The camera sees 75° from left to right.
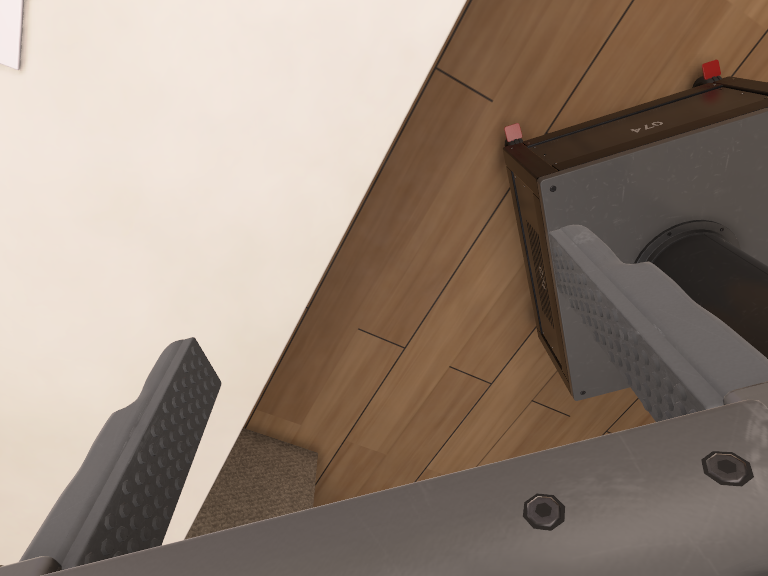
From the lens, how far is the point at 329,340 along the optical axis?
131.0 centimetres

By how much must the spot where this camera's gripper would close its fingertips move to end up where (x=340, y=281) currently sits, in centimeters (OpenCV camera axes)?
(-10.4, -2.3, 107.4)

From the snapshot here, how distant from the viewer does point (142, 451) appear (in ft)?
0.379

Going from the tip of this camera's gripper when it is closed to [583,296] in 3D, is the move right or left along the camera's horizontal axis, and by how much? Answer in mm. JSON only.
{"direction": "right", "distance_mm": 53}

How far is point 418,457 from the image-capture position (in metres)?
1.531

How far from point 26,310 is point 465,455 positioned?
1.342 meters

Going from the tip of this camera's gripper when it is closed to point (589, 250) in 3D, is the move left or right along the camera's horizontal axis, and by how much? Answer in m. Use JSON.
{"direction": "right", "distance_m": 0.055}

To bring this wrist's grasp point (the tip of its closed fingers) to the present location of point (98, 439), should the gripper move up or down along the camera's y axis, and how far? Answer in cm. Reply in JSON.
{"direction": "down", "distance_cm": 2.9}

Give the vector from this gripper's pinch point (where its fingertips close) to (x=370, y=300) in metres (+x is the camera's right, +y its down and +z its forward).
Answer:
(-0.031, 0.024, 1.104)

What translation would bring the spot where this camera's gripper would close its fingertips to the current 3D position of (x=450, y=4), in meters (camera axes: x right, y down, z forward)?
(0.046, -0.192, 0.170)

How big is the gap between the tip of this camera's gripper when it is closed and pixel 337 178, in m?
0.241

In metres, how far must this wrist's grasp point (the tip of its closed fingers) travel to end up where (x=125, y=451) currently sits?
0.075

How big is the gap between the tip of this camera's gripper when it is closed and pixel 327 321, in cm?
113.9

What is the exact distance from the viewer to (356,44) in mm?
333

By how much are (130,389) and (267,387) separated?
93.5 centimetres

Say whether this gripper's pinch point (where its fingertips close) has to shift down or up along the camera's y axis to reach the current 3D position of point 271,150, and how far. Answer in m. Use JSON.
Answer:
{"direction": "up", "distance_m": 0.108}

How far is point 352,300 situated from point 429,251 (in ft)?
0.754

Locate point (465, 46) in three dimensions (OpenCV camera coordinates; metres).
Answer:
(0.162, -0.480, 0.991)

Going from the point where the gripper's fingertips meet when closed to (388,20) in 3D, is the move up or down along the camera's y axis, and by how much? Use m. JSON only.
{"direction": "up", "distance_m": 0.183}

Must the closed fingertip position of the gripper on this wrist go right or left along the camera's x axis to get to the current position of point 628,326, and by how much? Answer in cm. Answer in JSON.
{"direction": "right", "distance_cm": 5.3}
